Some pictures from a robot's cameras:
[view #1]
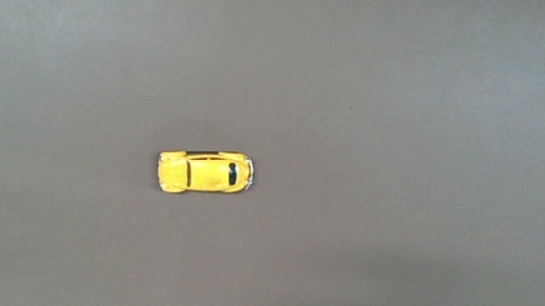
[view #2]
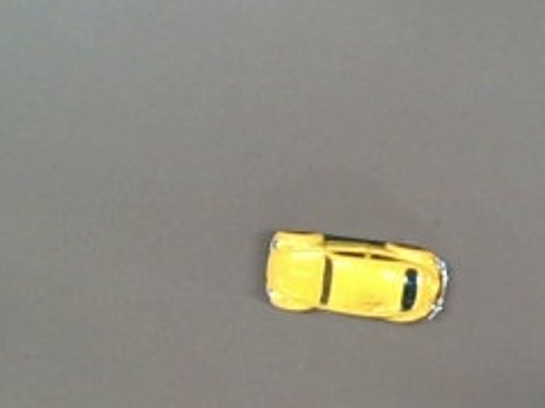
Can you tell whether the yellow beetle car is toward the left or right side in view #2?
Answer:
right
